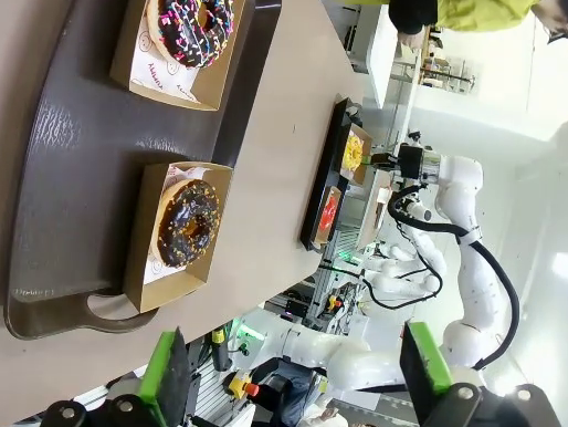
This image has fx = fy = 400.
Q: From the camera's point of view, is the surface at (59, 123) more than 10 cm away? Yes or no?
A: Yes.
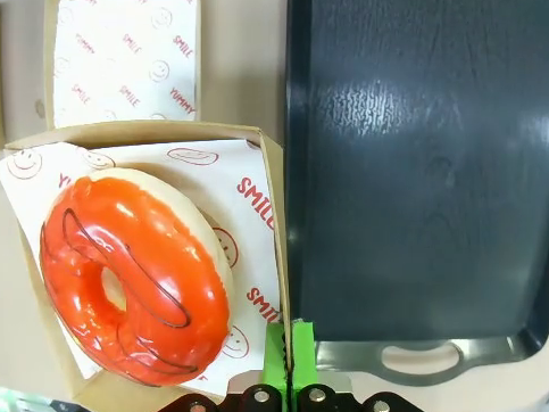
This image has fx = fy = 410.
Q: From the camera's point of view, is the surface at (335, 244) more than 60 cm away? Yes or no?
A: No.
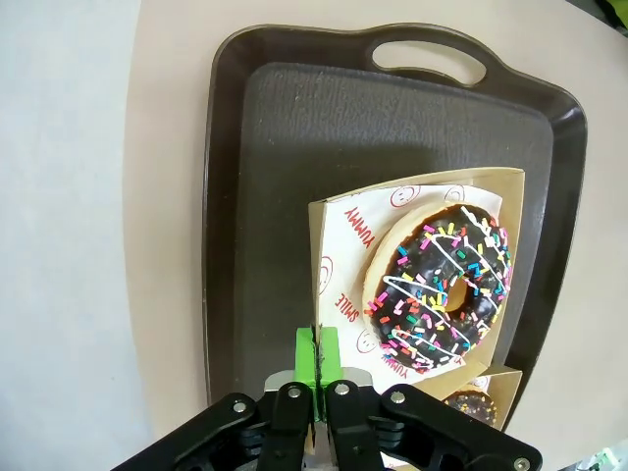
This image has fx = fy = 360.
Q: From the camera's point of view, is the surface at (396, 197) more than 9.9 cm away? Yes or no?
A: Yes.
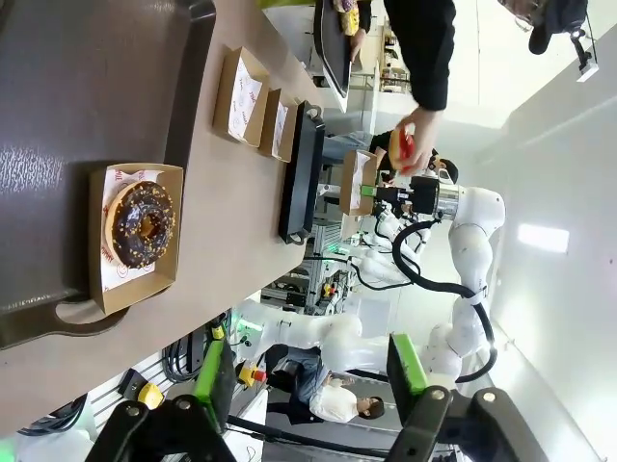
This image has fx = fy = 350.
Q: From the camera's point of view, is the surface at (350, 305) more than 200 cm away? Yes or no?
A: Yes.
